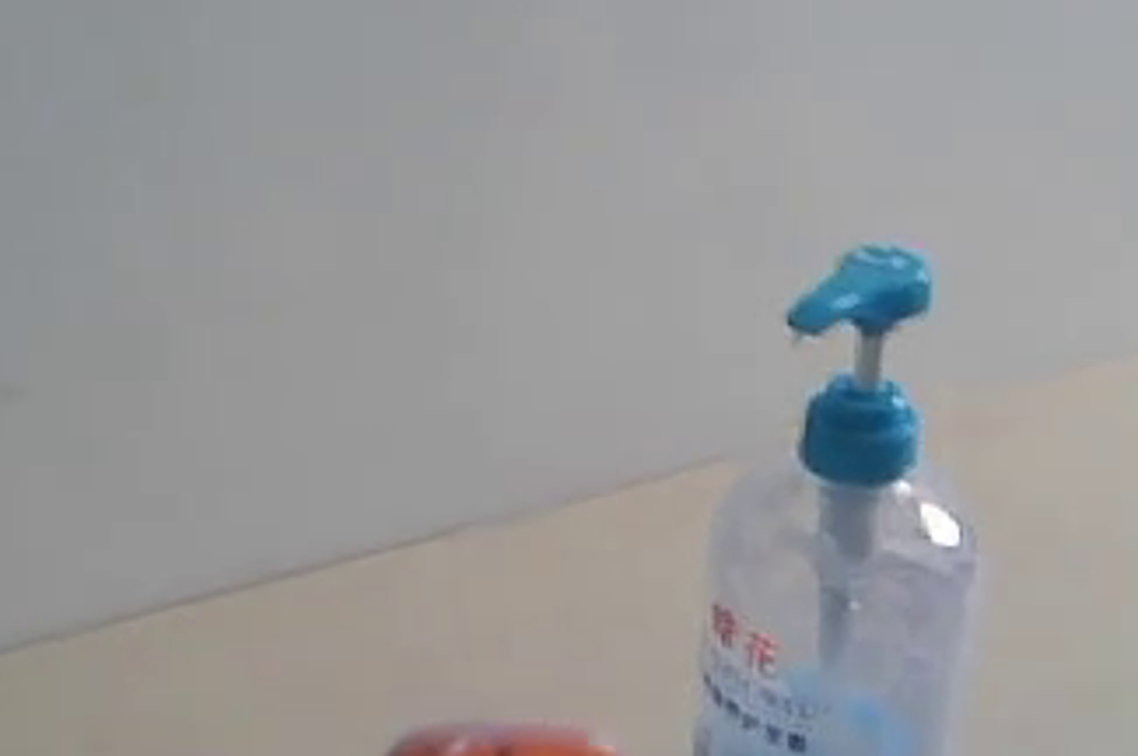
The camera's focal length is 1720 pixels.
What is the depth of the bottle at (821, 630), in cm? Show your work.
Physical size ≈ 7.7 cm
Edge pixels: (708, 620), (963, 643)
Apparent size = √((963 − 708)² + (643 − 620)²) = 256 px
Depth = focal length × physical size / apparent size = 1720 × 7.7 / 256 = 51.7 cm
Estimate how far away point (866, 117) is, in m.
0.823
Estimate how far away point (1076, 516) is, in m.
0.851
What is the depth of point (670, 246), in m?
0.810
